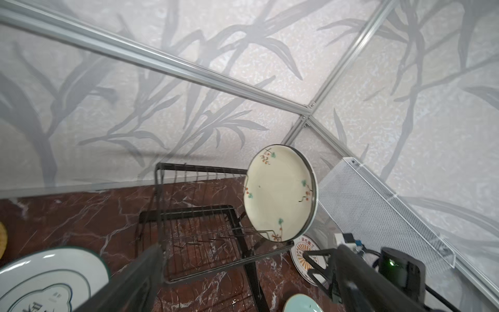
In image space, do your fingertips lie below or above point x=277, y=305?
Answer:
above
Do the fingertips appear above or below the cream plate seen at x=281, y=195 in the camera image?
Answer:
below
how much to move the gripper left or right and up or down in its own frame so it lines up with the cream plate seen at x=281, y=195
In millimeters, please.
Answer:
right 73 / down 162
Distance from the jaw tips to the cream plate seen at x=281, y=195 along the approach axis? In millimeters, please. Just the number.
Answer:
247
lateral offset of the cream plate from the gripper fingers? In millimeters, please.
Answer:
right 73
